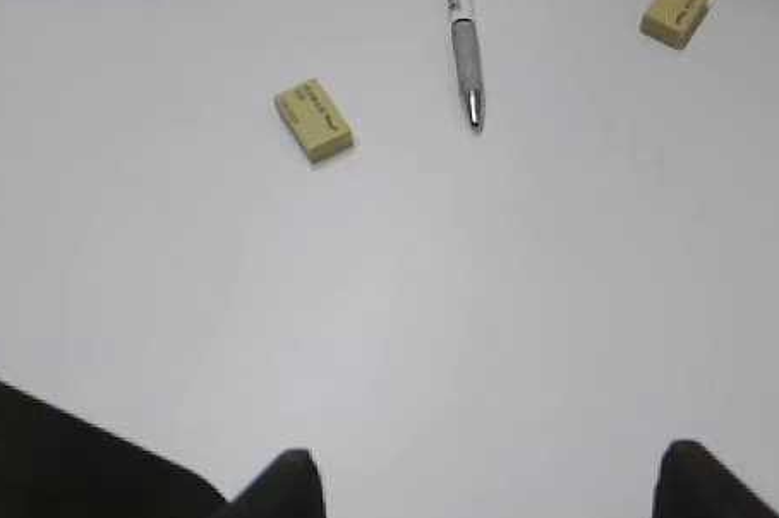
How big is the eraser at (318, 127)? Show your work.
Real size ≈ 3.3 cm
Edge pixels: (294, 88), (334, 152)
Apparent size = √((334 - 294)² + (152 - 88)²) = 75 px
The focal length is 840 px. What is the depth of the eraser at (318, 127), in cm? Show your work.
Distance = focal length · real size / apparent size = 840 · 3.3 / 75 = 37.0 cm
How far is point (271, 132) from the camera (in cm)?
37.1
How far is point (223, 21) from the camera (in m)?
0.391
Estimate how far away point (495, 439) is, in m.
0.326
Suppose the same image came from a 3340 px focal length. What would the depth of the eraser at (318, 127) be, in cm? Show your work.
Distance = focal length · real size / apparent size = 3340 · 3.3 / 75 = 147.0 cm
